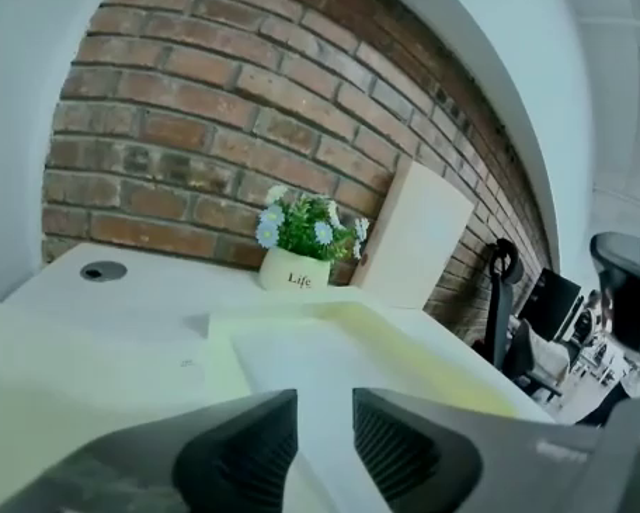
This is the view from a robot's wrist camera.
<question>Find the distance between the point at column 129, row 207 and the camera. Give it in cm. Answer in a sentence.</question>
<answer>The z-distance from the camera to the point at column 129, row 207 is 28.0cm.</answer>
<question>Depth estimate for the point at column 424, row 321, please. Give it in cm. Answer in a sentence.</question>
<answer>The z-distance from the camera to the point at column 424, row 321 is 48.6cm.</answer>
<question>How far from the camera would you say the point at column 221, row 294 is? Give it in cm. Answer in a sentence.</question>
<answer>The camera sees the point at column 221, row 294 at a depth of 28.3cm.</answer>
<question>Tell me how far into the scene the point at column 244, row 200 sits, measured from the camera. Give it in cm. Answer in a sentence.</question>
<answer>In camera coordinates, the point at column 244, row 200 has a depth of 35.9cm.</answer>
